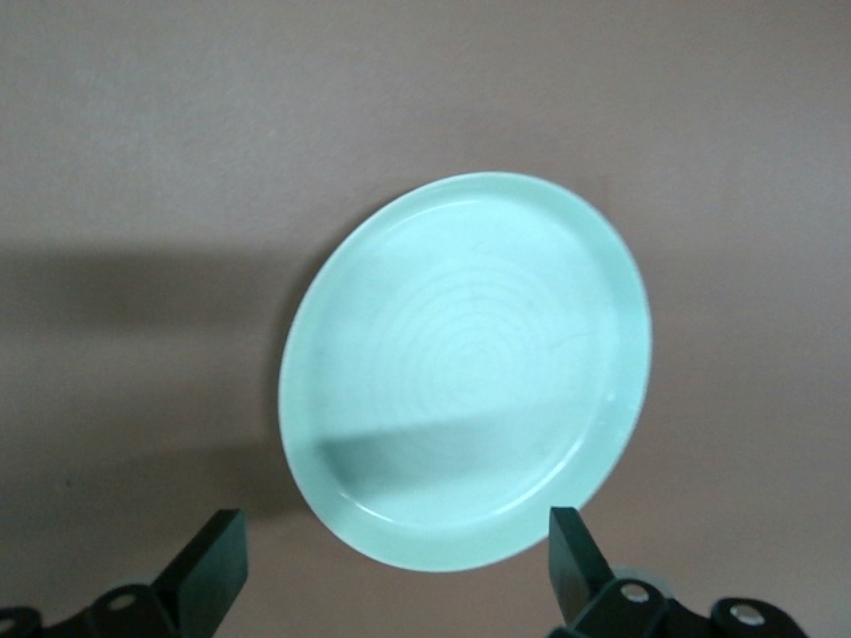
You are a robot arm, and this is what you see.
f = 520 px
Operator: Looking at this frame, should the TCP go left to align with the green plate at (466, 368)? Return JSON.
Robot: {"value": false}
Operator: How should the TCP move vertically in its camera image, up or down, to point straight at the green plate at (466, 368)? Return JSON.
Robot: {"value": "up"}
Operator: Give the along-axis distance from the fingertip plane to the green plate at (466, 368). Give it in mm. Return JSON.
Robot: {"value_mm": 85}
